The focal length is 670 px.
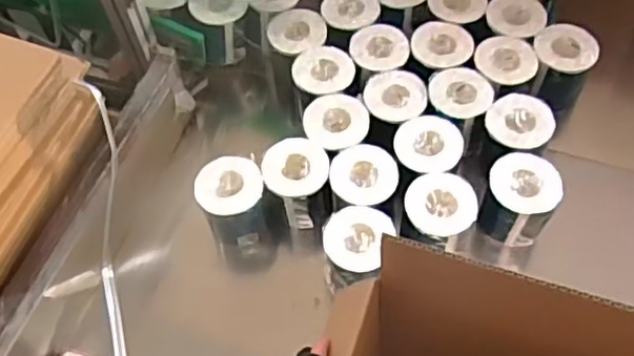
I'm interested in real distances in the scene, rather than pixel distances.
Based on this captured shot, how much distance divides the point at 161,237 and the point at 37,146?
1.194 feet

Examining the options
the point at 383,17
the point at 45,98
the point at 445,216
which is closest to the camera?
the point at 45,98

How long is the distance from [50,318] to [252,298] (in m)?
0.312

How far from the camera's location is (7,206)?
914 mm

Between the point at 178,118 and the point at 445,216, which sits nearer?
the point at 445,216

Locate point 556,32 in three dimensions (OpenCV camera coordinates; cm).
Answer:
(38.1, -23.2, 106.4)

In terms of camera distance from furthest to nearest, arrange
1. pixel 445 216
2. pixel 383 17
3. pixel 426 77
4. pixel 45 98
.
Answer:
pixel 383 17
pixel 426 77
pixel 445 216
pixel 45 98

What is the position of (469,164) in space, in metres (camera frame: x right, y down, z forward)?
(0.240, -0.021, 1.048)

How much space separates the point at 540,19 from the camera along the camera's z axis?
1.079 meters

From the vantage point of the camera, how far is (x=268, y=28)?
1091 mm

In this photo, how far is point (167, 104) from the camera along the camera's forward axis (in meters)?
1.038

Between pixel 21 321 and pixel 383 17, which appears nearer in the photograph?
pixel 21 321

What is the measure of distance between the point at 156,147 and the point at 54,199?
176 mm

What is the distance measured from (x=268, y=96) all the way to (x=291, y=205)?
1.296ft

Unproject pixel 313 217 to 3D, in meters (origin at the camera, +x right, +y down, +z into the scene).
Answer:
(-0.005, 0.061, 1.018)

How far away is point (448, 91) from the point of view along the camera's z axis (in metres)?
1.011

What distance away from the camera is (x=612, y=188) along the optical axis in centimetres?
122.3

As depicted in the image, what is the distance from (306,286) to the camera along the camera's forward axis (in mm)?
1079

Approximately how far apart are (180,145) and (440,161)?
18.13 inches

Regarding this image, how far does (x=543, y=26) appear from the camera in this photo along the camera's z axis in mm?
1072

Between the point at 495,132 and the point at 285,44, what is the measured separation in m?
0.365

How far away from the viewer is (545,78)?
3.430 feet

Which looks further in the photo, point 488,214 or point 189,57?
point 189,57
